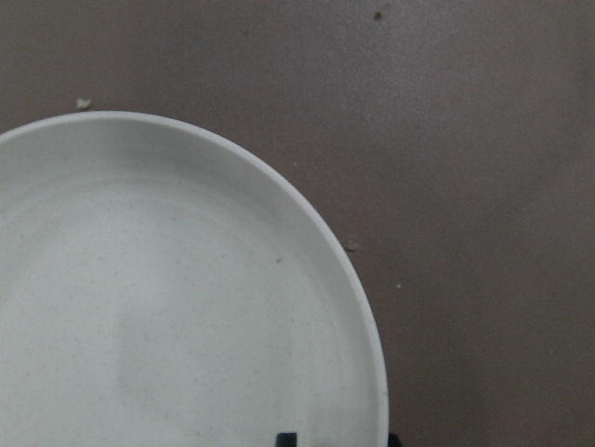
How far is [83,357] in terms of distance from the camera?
0.17 meters

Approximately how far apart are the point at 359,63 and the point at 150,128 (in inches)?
3.41

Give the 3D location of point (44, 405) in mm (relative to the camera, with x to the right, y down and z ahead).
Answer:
(-102, 73, 171)

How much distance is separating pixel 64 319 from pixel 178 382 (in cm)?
5.3

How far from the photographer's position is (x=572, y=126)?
6.52 inches

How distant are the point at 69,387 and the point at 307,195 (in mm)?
123

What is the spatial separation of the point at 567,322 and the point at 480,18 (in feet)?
0.40

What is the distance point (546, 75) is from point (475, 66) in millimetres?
27

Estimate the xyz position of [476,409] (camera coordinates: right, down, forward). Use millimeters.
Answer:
(66, 70, 160)

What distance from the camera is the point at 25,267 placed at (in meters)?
0.17

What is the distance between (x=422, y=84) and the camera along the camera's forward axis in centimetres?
17.2

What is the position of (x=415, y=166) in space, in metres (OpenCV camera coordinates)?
(0.046, -0.022, 0.170)

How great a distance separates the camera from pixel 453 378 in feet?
0.53

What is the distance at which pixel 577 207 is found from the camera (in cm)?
16.3

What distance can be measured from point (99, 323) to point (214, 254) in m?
0.06

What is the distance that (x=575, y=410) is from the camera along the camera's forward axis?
15.7 centimetres

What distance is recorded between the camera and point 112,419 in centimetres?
16.9

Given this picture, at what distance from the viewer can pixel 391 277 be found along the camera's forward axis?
16.7cm
